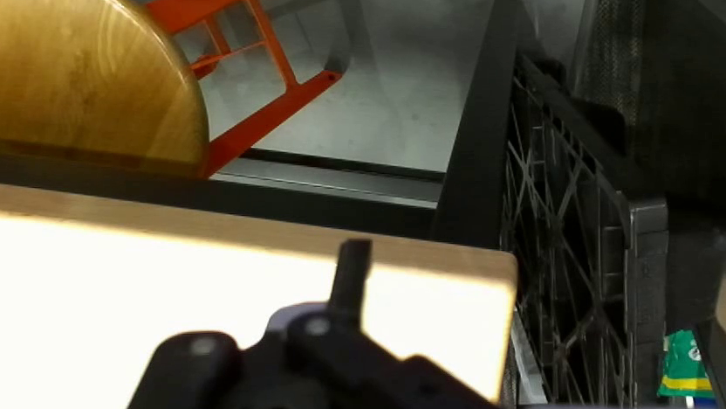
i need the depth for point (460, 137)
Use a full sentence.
Point (460, 137) is at a depth of 0.620 m.

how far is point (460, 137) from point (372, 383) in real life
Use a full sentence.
distance from point (372, 383) to point (460, 137) is roughly 0.543 m

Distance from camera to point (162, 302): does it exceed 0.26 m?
Yes.

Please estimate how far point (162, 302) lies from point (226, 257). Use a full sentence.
A string stretched from point (162, 302) to point (226, 257) would measure 0.060 m.

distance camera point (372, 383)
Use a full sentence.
Looking through the camera, point (372, 383) is about 0.093 m away.

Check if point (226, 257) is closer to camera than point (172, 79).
Yes.

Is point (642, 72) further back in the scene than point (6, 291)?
Yes.

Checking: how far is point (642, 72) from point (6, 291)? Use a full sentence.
Measured in 3D, the distance from point (642, 72) to point (6, 291) is 1.137 m.

